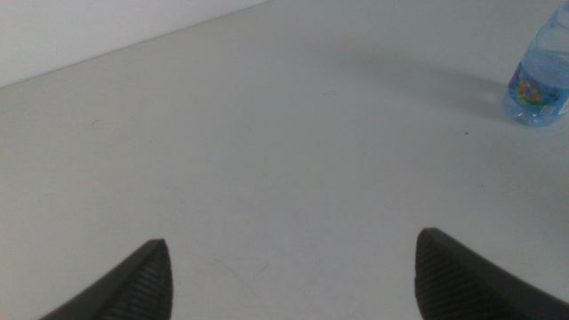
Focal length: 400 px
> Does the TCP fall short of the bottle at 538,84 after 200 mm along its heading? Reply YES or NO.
YES.
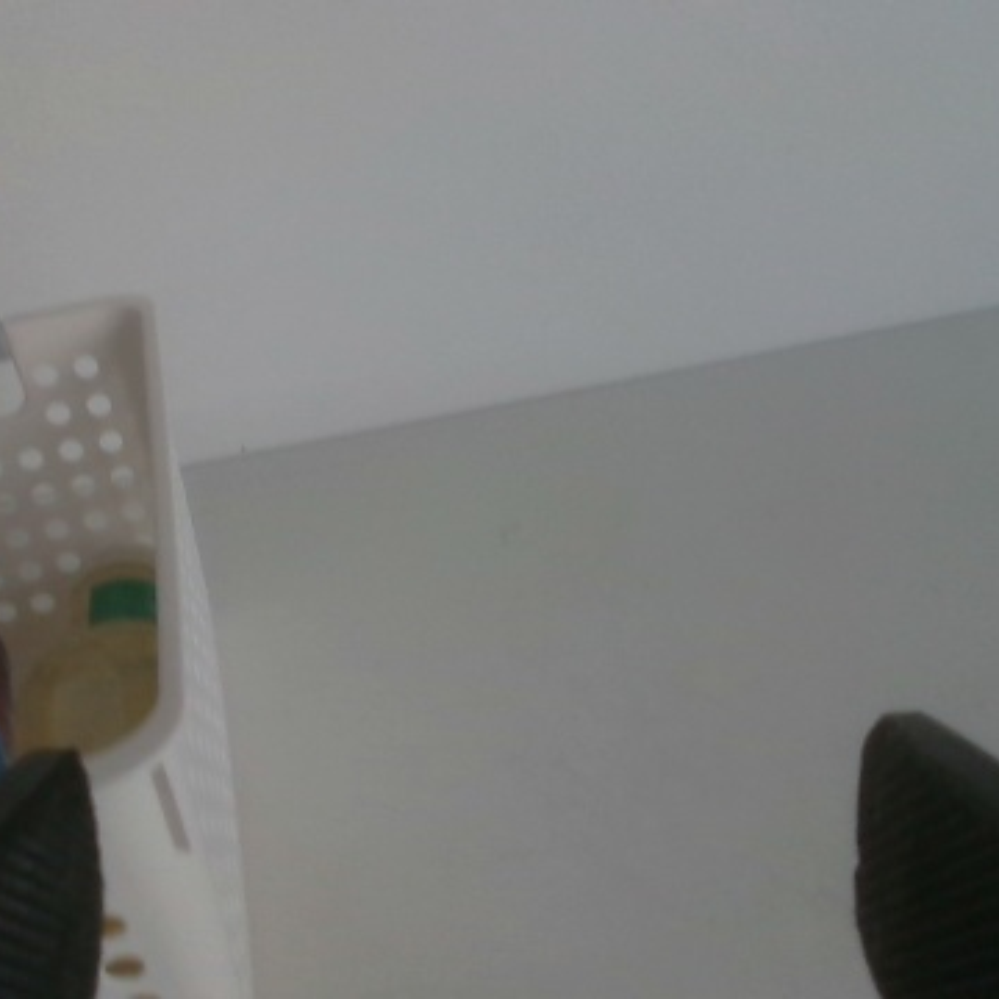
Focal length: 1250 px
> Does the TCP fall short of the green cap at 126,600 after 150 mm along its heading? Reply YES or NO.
YES.
